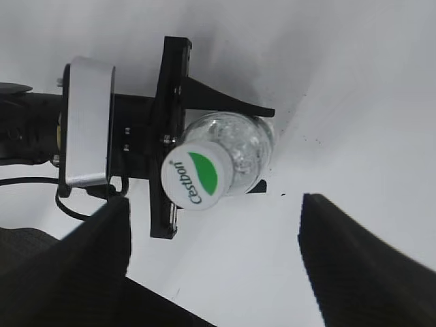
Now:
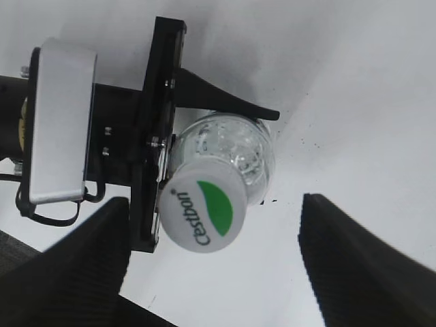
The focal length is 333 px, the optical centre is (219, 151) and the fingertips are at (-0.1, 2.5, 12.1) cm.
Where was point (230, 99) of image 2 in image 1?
[229, 100]
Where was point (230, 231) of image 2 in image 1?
[216, 191]
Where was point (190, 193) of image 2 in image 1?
[183, 162]
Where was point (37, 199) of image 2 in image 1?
[71, 181]
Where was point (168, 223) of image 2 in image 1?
[168, 189]
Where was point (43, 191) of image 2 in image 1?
[76, 174]
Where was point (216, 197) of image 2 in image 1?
[204, 164]
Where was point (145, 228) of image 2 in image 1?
[164, 217]
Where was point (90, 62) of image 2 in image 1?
[108, 72]
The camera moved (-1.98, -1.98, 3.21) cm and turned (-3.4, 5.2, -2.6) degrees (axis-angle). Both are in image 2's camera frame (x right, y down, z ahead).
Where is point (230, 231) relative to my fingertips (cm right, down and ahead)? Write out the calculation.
Match in image 1: (216, 191)
Lens distortion: small
Without the rotation = (216, 191) rotated by (3.4, -5.2, 2.6) degrees = (184, 170)
Parallax in y = 170 - 231 = -61 px
Pixels from centre = 170 - 151 = 19 px
Depth = (focal length * move down - pixels from centre * move ahead) / parallax = (333 * (-1.98) - 19 * 3.21) / (-61) = (-659.34 - 60.99) / (-61) = -720.33 / (-61) = 11.8 cm
Right of the camera = (x - centre x) * depth / focal length = (230 - 219) * 11.8 / 333 = 0.4 cm
Down from the camera = (y - centre y) * depth / focal length = (231 - 151) * 11.8 / 333 = 2.8 cm
From the fingertips = (right, down, depth) - fingertips = (0.4, 2.8, 11.8) - (-0.1, 2.5, 12.1) = (0.5, 0.3, -0.3) cm
Would closing now pinch that exact spot? yes
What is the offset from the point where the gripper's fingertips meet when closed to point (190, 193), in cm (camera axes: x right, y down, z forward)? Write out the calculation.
Match in image 1: (183, 162)
Lens distortion: small
Without the rotation = (183, 162) rotated by (3.4, -5.2, 2.6) degrees = (152, 140)
Parallax in y = 140 - 193 = -53 px
Pixels from centre = 140 - 151 = -11 px
Depth = (focal length * move down - pixels from centre * move ahead) / parallax = (333 * (-1.98) - (-11) * 3.21) / (-53) = (-659.34 - (-35.31)) / (-53) = -624.03 / (-53) = 11.8 cm
Right of the camera = (x - centre x) * depth / focal length = (190 - 219) * 11.8 / 333 = -1.0 cm
Down from the camera = (y - centre y) * depth / focal length = (193 - 151) * 11.8 / 333 = 1.5 cm
From the fingertips = (right, down, depth) - fingertips = (-1.0, 1.5, 11.8) - (-0.1, 2.5, 12.1) = (-0.9, -1.0, -0.3) cm
Would closing now pinch that exact spot? maybe
